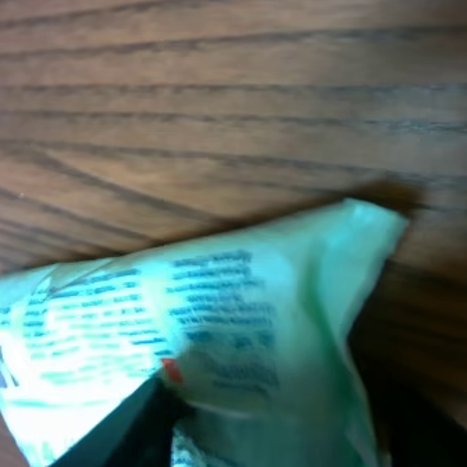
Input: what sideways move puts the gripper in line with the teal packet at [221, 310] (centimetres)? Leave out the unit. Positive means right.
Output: -1.3
